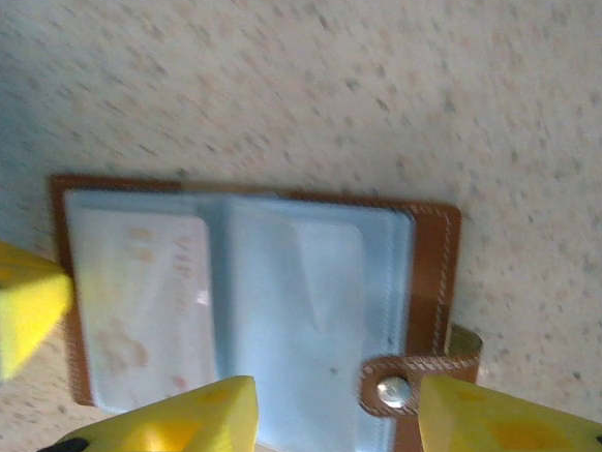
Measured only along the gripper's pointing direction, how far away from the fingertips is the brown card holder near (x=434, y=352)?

Approx. 4 cm.

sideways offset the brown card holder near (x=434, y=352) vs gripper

3 cm to the right.

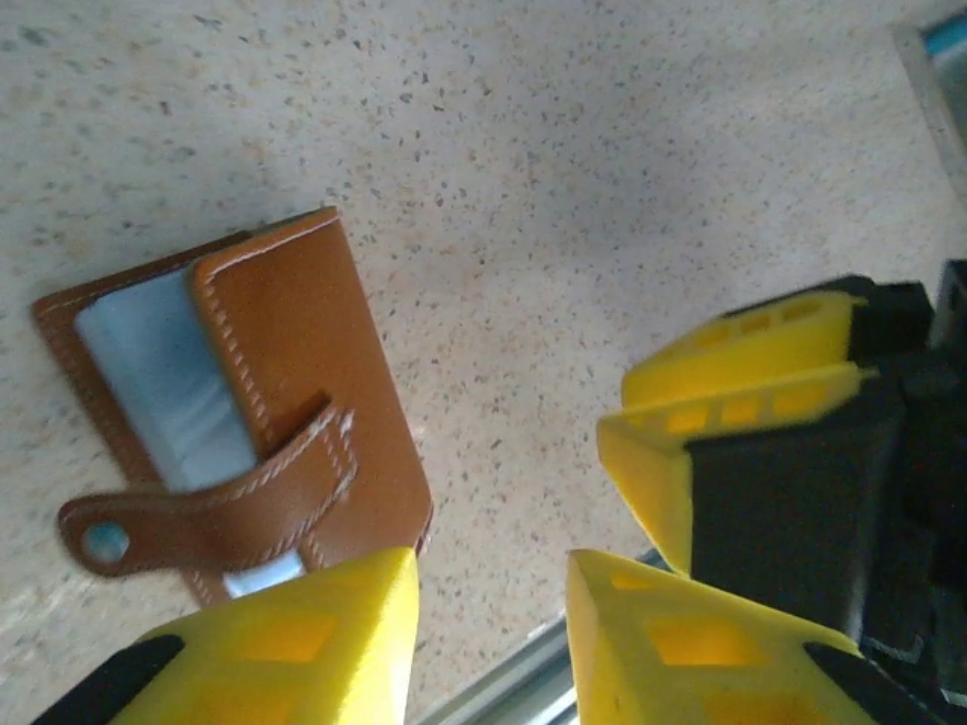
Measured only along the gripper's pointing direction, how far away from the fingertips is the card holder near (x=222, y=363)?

Approx. 3 cm.

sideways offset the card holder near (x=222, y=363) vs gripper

5 cm to the left.

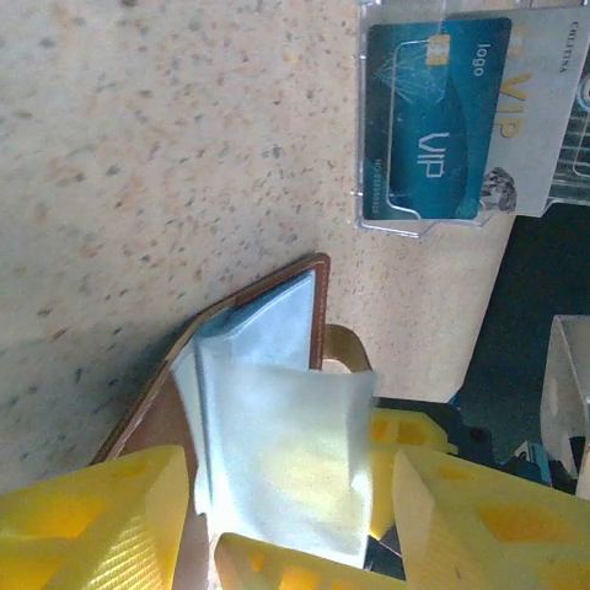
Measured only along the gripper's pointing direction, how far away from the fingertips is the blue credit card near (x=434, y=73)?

Approx. 15 cm.

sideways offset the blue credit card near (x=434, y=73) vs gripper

6 cm to the right.

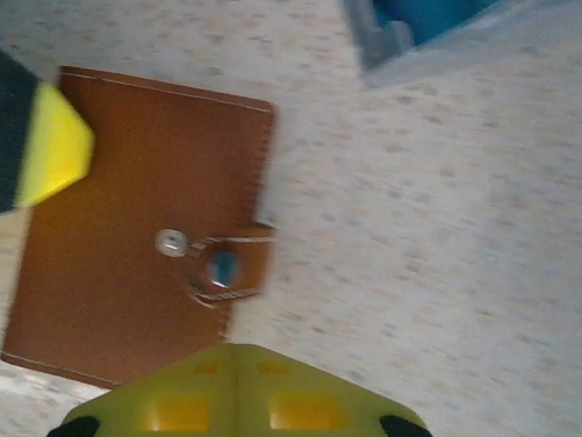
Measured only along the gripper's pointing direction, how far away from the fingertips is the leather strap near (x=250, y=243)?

Approx. 6 cm.

